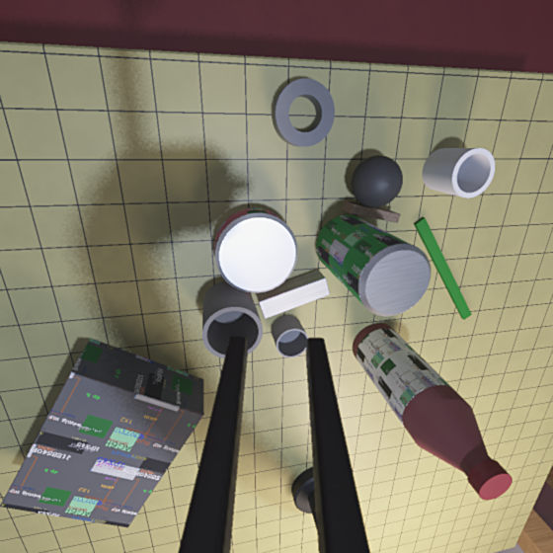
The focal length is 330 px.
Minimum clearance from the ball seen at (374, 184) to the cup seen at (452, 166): 4.3 cm
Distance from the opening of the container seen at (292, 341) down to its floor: 3.0 cm
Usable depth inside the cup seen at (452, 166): 4.4 cm
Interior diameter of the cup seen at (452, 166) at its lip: 3.8 cm
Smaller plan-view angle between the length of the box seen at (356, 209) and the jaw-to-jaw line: 12°
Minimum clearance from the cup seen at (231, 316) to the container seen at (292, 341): 3.3 cm
